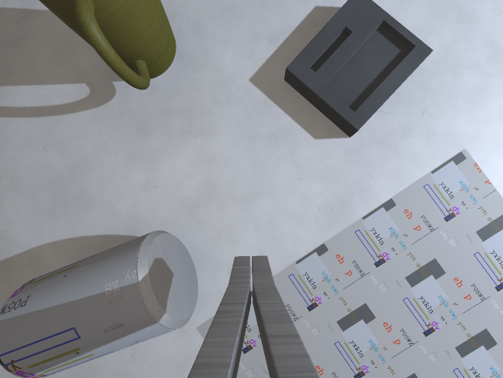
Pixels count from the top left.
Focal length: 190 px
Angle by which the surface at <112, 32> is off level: 88°
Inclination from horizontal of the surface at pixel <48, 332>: 1°
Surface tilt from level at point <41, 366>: 34°
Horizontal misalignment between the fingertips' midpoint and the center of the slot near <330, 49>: 7.1 inches
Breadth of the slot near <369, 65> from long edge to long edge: 1.4 inches
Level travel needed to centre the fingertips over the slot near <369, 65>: 7.1 inches
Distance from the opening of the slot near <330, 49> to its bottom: 0.2 inches
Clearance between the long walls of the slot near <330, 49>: 0.3 inches
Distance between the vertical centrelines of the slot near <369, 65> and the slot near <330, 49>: 1.4 inches
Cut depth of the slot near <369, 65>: 0.2 inches
